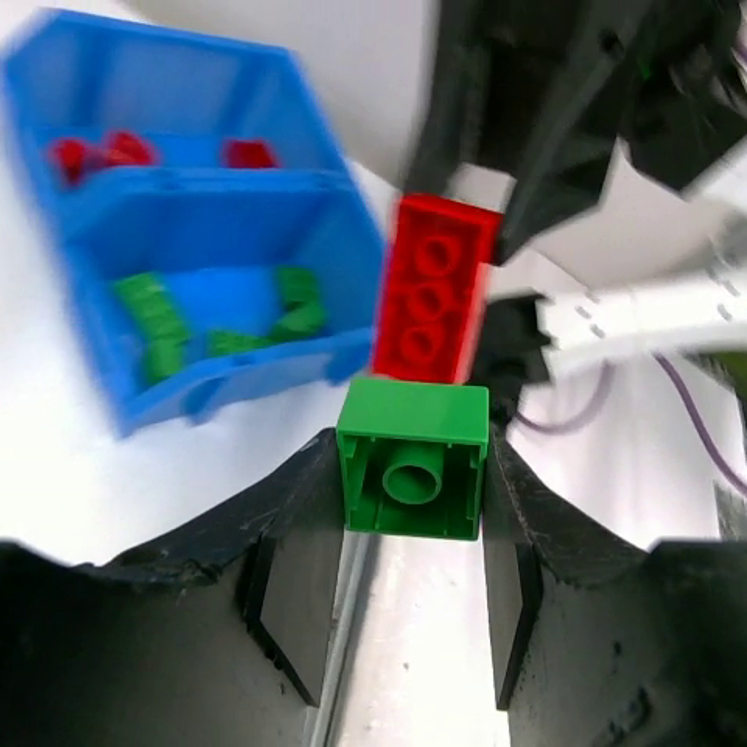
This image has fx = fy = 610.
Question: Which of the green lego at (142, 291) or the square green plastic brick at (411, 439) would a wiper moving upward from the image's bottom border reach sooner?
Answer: The square green plastic brick

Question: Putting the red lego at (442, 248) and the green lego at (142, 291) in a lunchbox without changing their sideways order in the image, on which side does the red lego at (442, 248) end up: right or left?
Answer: Right

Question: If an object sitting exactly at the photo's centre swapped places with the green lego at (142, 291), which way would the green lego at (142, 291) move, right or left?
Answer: Right

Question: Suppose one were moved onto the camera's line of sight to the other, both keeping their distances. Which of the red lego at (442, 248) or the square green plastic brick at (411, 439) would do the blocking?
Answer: The square green plastic brick

